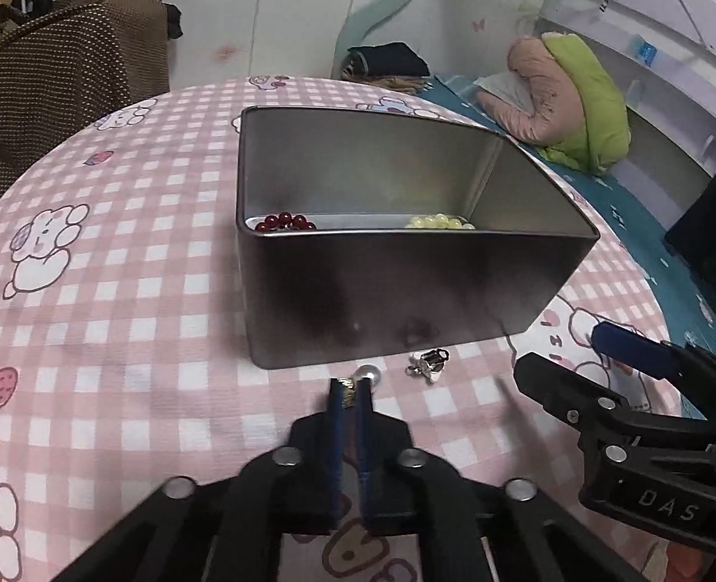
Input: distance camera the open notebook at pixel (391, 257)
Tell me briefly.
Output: I can't find the open notebook in this picture.
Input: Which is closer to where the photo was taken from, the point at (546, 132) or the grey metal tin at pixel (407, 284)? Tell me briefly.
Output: It looks like the grey metal tin at pixel (407, 284) is nearer.
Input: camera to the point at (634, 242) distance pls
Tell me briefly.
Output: 0.950 m, roughly.
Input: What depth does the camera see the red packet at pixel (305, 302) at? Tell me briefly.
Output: I don't see a red packet.
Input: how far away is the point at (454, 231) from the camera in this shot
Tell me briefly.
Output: Looks like 0.100 m.
